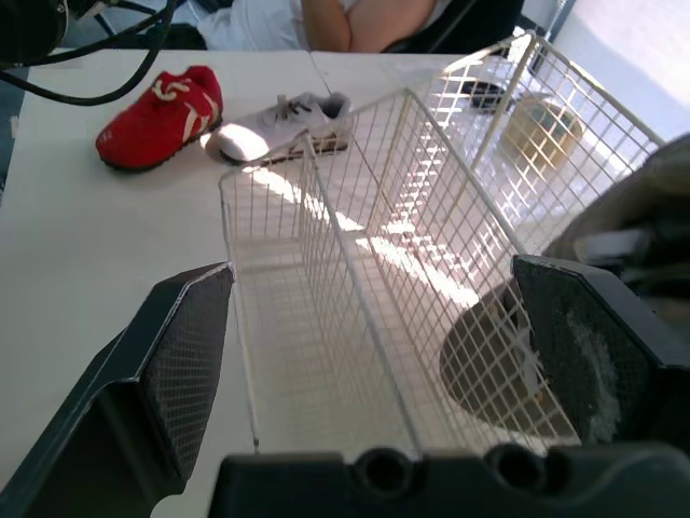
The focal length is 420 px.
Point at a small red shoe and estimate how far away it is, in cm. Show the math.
Pixel: (180, 108)
Edges: (101, 158), (217, 81)
Span in pixels = √((217 - 101)² + (158 - 81)²) = 139 px
Real span ≈ 15.6 cm
Depth = focal length × real span / span in pixels = 420 × 15.6 / 139 = 47.1 cm
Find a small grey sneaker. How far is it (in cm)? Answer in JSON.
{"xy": [248, 139], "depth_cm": 46.6}
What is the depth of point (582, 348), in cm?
7.5
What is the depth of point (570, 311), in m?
0.078
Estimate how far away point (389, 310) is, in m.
0.392
